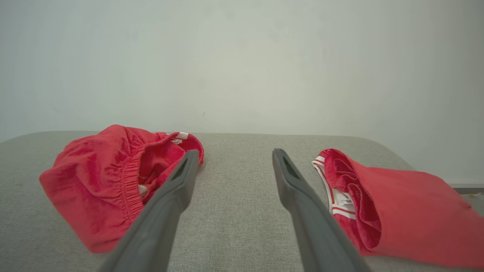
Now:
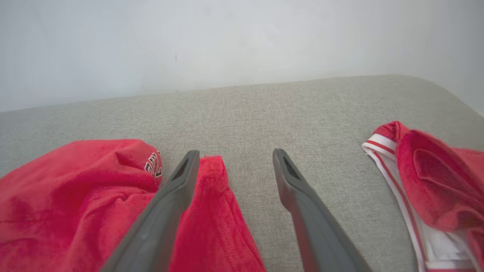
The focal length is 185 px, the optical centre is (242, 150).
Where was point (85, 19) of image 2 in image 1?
[151, 83]
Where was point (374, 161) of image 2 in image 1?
[317, 170]
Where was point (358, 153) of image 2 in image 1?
[309, 166]
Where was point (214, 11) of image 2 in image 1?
[233, 90]
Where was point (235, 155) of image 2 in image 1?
[237, 161]
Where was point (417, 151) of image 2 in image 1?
[335, 160]
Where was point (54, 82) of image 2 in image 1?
[112, 118]
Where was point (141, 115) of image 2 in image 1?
hidden
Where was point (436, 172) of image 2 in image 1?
[342, 168]
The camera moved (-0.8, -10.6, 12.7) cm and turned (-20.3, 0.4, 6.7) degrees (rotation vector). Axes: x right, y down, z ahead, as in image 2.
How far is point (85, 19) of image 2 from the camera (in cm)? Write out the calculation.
In image 1: (151, 83)
Lens distortion: too large to triangulate
Depth by eye: about 37.0 cm
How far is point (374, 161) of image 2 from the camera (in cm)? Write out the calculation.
In image 1: (317, 170)
Lens distortion: small
Corrected for the turn = (317, 170) rotated by (20.3, -0.4, -6.7) degrees = (316, 94)
Parallax in y = 94 - 161 = -67 px
Pixels from centre = 94 - 150 = -56 px
Depth = (focal length * move down - pixels from centre * move ahead) / parallax = (185 * (-10.6) - (-56) * 12.7) / (-67) = (-1961 - (-711.2)) / (-67) = -1249.8 / (-67) = 18.7 cm
